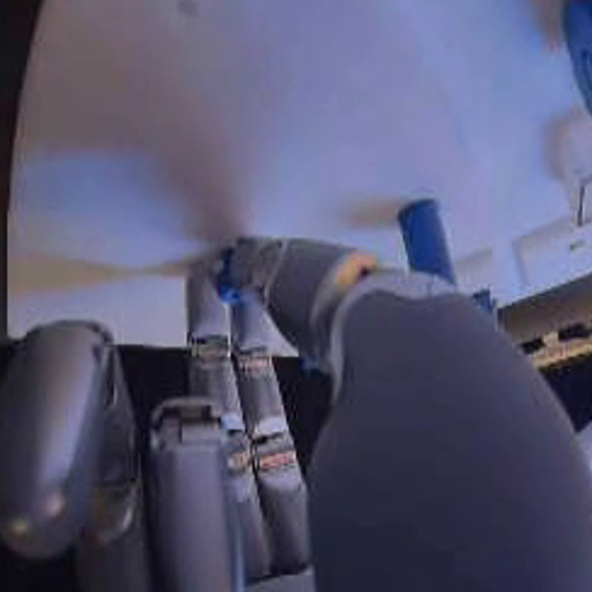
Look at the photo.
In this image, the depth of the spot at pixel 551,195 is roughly 13.7 centimetres.
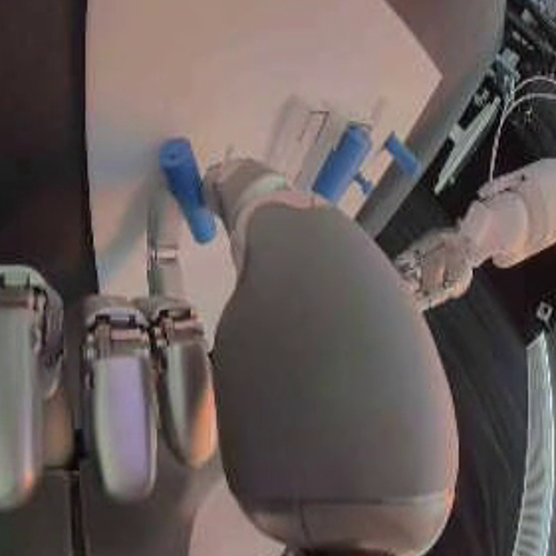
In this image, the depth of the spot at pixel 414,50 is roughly 19.6 centimetres.
